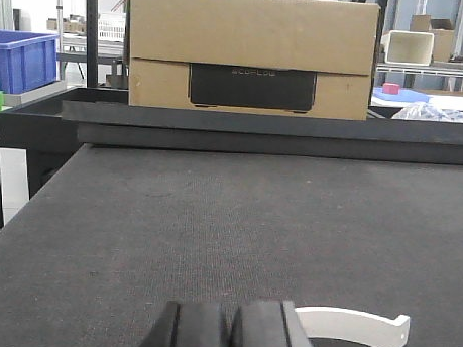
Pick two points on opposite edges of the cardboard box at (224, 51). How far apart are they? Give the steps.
True span ≈ 45.2 cm
Edges: (130, 45), (373, 62)
Span in pixels = √((373 - 130)² + (62 - 45)²) = 244 px
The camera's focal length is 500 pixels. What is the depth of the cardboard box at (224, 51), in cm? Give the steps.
Distance = focal length · true span / span in pixels = 500 · 45.2 / 244 = 92.6 cm
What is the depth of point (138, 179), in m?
0.760
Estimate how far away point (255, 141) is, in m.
0.935
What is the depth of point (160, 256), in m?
0.513
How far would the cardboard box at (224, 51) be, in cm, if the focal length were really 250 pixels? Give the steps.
Distance = focal length · true span / span in pixels = 250 · 45.2 / 244 = 46.3 cm
